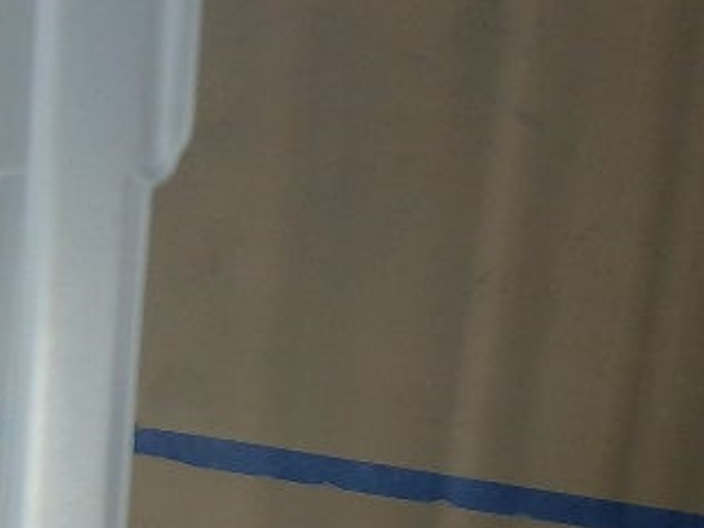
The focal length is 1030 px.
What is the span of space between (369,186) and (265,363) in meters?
0.061

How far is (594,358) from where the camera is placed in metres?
0.302

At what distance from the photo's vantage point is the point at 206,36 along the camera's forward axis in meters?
0.306

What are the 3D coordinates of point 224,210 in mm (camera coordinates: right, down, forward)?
(-37, -15, 309)

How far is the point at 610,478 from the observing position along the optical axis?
0.304 m

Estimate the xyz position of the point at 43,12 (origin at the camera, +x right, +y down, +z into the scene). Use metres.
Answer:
(-0.087, -0.070, 0.306)

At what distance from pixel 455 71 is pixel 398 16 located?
22 millimetres

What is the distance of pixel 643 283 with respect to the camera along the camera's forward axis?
0.299 m

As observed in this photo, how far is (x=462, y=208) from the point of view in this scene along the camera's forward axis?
0.992ft

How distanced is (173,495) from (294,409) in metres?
0.047

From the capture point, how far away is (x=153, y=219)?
31.0cm

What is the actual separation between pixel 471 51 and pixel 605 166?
0.051 meters

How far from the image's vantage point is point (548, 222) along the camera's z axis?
0.986 feet

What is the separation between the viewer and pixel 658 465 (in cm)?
30.2

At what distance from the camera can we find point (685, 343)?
299 millimetres

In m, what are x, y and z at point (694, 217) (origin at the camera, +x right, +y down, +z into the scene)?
(0.100, -0.014, 0.297)

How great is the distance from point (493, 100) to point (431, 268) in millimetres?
51

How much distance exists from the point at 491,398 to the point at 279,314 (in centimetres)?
6.8
